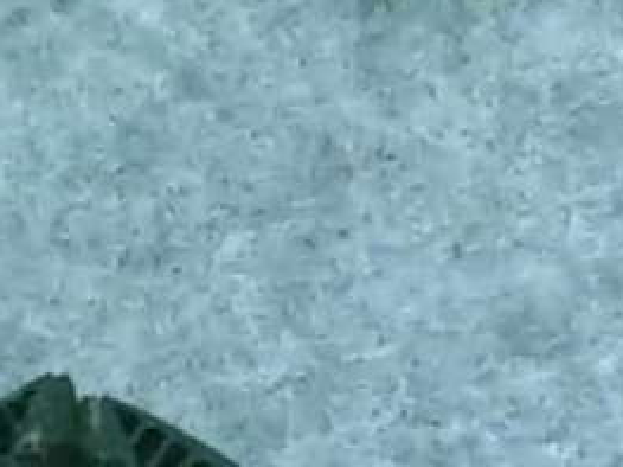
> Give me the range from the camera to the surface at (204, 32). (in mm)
I'd estimate 162 millimetres.
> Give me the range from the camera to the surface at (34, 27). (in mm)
I'd estimate 161 millimetres.
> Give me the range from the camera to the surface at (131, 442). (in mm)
I'd estimate 114 millimetres.
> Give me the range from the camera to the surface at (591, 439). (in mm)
I'd estimate 160 millimetres.
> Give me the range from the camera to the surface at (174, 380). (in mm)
I'd estimate 159 millimetres.
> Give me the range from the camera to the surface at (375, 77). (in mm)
I'd estimate 162 millimetres.
